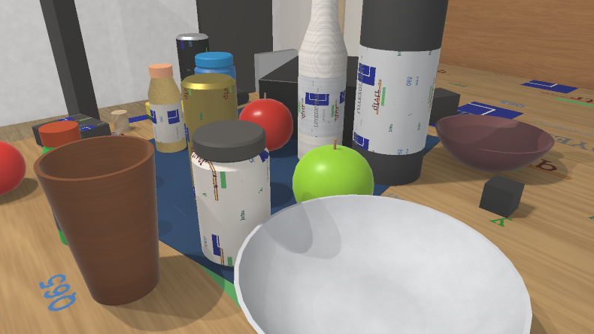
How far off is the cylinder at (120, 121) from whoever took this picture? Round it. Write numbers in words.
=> Sixty-two centimetres.
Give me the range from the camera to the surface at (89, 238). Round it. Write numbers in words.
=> Twenty-six centimetres.
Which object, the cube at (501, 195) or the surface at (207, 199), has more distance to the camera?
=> The cube at (501, 195).
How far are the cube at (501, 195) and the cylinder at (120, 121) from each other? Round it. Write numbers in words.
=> Fifty-four centimetres.
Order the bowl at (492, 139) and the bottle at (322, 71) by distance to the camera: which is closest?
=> The bottle.
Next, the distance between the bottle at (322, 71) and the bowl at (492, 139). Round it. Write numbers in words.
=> Twenty-eight centimetres.
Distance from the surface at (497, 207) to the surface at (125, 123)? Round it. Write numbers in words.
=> Fifty-three centimetres.
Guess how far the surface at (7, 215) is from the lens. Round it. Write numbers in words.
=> Forty-one centimetres.
